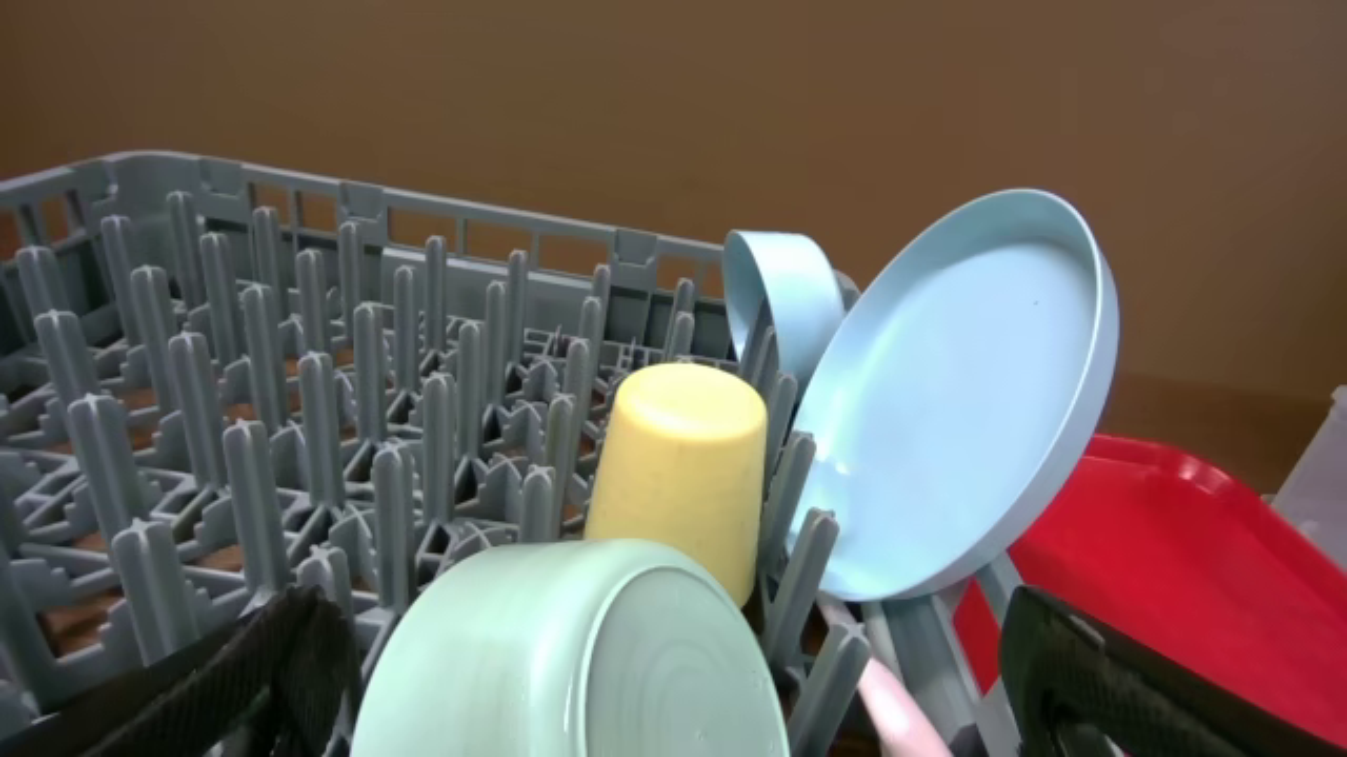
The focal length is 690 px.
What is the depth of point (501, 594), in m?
0.159
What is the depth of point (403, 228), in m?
0.497
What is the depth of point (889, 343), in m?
0.356
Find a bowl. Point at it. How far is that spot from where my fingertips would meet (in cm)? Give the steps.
Where the fingertips would meet: at (668, 621), depth ≈ 9.5 cm
Bowl: at (613, 652), depth ≈ 15.0 cm
Ahead = object depth - fingertip depth = 15.0 - 9.5 = 5.5 cm
Right of the fingertips ≈ -1.3 cm
Down from the fingertips ≈ 2.6 cm
Total distance = √(ahead² + right² + down²) = √(5.5² + (-1.3)² + 2.6²) = 6.2 cm
